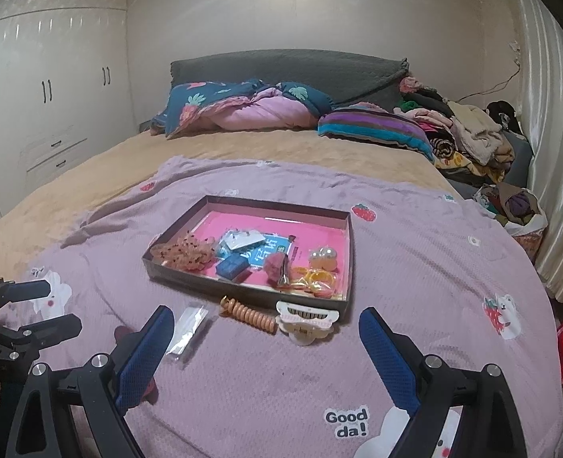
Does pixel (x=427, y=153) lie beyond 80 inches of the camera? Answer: nope
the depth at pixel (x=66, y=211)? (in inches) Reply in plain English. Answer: Maybe 22.0 inches.
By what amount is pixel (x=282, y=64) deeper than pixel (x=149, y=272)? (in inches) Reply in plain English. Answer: Pixel (x=282, y=64) is farther by 55.9 inches.
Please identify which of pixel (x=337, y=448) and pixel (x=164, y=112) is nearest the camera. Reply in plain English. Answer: It's pixel (x=337, y=448).
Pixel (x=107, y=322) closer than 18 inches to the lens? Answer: yep
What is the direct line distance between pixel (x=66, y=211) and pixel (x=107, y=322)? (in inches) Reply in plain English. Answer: About 22.4 inches apart.
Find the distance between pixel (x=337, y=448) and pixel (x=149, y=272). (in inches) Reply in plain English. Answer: Just about 13.6 inches.
